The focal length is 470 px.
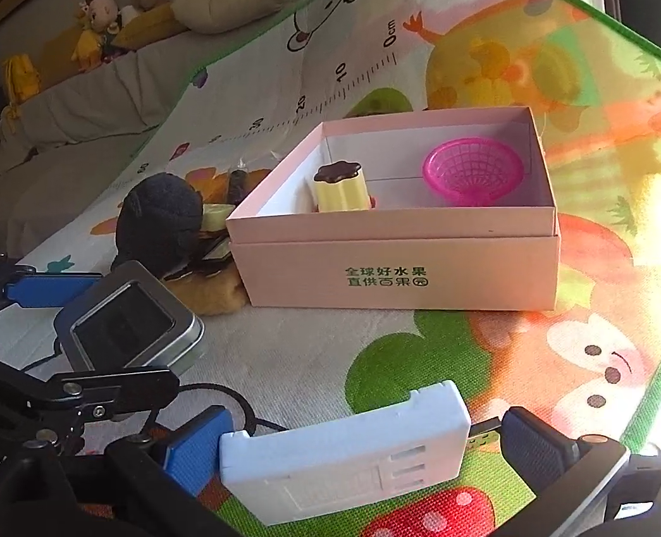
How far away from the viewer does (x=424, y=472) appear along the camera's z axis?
134mm

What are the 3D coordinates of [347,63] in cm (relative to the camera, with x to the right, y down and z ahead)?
(2.1, -30.3, 65.2)

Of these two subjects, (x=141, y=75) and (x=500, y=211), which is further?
(x=141, y=75)

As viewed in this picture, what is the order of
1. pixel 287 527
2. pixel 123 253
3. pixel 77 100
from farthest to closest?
pixel 77 100 → pixel 123 253 → pixel 287 527

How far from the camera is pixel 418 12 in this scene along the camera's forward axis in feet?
1.81

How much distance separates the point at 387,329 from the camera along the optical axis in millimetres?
279

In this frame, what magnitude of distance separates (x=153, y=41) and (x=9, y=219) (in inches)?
29.68

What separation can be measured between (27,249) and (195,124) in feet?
2.18

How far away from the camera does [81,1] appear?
1610 mm

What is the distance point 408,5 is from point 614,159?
1.211ft

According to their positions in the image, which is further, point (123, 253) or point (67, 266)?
point (67, 266)

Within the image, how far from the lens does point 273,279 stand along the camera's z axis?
0.30 meters

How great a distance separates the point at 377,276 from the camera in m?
0.28

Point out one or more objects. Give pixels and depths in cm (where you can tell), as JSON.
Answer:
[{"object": "pink toy basket", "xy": [473, 171], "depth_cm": 37.3}, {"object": "yellow toy pudding", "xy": [340, 186], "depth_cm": 38.1}, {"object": "black plush toy", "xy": [160, 221], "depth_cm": 36.3}, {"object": "window lid", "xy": [131, 322]}, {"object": "pink cardboard box", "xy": [397, 265], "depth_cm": 26.9}]

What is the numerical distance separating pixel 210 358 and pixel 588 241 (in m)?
0.27

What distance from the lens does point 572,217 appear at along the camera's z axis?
33.2 cm

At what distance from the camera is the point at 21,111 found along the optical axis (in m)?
1.82

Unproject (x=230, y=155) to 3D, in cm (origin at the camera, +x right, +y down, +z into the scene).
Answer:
(-14.5, -16.4, 66.2)
